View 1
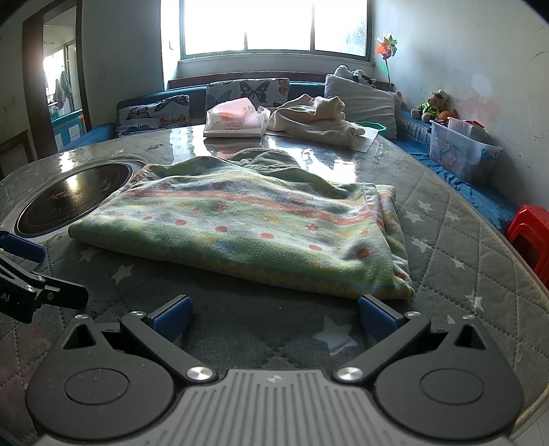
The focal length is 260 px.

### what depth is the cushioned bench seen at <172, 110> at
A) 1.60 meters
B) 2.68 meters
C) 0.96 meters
A

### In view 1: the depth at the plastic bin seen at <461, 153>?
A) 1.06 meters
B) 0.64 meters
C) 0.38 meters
A

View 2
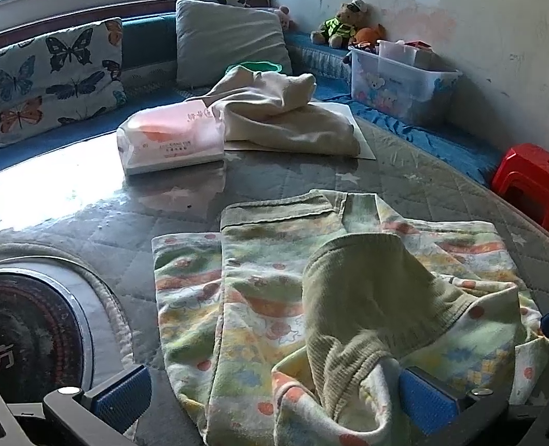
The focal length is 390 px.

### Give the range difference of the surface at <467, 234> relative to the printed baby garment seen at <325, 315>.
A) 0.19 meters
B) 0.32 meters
A

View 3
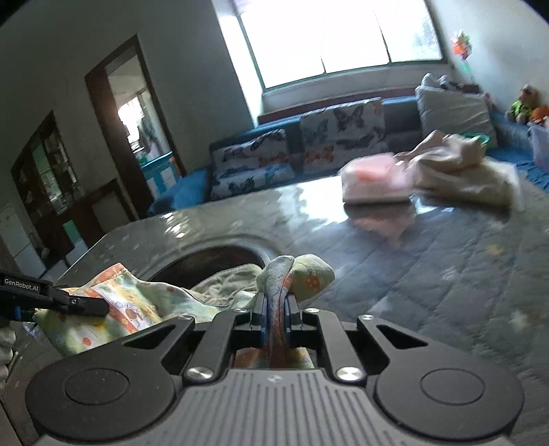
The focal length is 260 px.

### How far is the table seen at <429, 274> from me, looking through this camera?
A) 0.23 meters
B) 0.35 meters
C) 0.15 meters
A

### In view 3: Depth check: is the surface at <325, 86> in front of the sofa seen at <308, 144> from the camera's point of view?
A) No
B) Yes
A

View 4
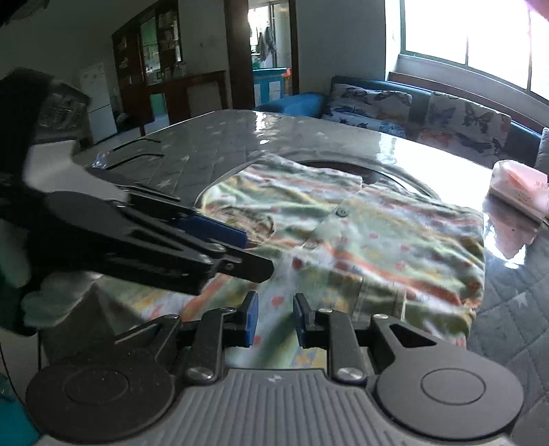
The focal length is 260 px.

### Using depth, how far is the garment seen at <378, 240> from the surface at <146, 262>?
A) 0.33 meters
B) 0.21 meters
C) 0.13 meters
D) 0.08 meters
B

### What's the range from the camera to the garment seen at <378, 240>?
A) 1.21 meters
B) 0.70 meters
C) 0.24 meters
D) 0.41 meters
C

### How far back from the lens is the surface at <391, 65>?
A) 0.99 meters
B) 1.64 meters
B

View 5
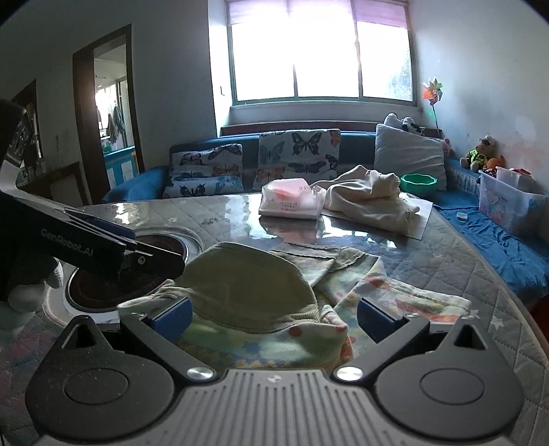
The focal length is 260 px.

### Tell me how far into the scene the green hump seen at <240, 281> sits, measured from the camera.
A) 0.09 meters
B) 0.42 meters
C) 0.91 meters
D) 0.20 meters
D

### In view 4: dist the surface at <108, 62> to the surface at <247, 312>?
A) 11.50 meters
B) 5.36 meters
B

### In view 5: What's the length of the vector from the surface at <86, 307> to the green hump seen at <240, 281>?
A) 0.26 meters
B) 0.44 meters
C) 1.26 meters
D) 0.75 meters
A

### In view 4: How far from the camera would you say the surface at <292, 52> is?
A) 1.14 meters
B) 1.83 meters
B

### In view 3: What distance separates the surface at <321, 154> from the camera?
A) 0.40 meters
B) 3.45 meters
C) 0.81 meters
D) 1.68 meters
D

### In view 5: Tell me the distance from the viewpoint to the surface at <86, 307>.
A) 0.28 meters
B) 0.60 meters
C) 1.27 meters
A

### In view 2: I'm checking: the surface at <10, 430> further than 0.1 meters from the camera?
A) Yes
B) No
B

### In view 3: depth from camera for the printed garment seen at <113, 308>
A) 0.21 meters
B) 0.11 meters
A

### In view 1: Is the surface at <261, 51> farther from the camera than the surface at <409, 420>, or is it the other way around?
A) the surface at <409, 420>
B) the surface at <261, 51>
B

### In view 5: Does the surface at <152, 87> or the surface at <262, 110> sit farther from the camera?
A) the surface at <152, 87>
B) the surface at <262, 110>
B

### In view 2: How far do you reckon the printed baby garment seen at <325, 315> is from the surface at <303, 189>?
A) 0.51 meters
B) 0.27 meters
B

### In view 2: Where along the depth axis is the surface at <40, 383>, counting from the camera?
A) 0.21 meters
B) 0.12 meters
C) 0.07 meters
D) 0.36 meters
A

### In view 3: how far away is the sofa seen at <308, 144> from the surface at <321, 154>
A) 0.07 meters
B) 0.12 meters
B

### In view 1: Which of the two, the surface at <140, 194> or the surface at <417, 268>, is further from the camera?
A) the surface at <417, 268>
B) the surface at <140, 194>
B

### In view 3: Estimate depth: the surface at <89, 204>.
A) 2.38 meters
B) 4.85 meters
A

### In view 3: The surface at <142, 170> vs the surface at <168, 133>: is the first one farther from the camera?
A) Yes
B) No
A

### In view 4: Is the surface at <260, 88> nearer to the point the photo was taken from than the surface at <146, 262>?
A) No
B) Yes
A

